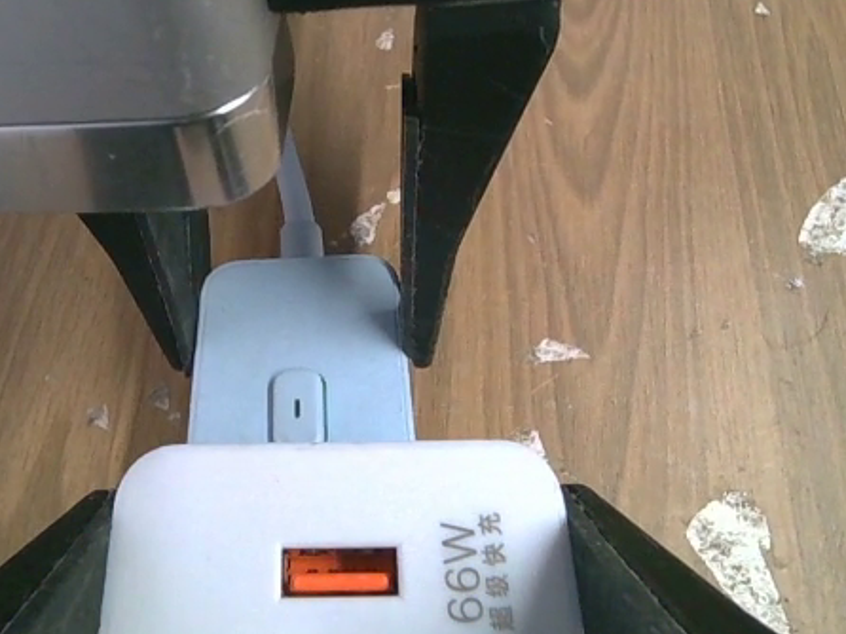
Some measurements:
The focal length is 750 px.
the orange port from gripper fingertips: 1.6 centimetres
